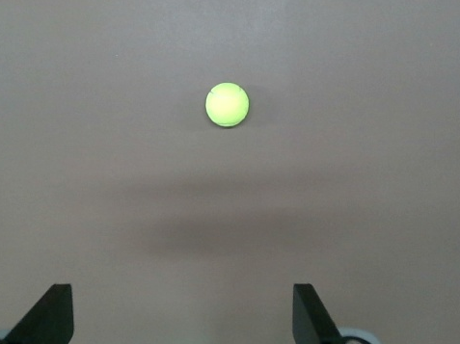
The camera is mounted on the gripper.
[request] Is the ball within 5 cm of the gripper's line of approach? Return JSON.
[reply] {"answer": false}
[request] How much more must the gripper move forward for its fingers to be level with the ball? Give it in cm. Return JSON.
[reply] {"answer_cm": 40.4}
